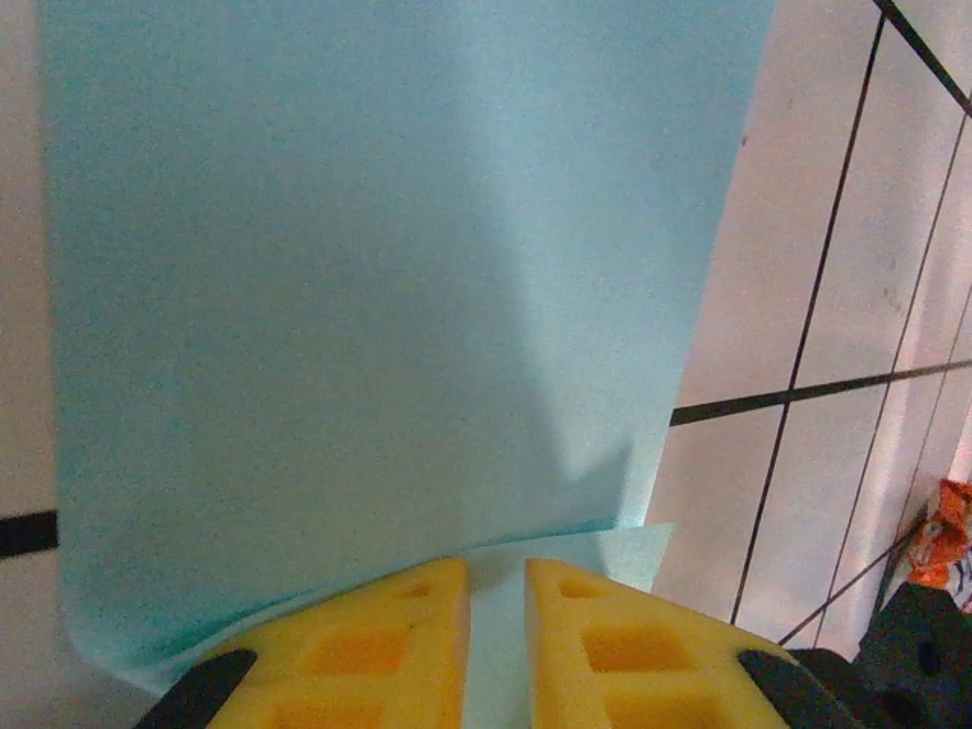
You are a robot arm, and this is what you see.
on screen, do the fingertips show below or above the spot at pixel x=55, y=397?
In the image, the fingertips are below the spot at pixel x=55, y=397.

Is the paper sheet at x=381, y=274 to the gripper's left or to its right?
It's left for the paper sheet at x=381, y=274.

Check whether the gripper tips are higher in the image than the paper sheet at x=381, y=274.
No.

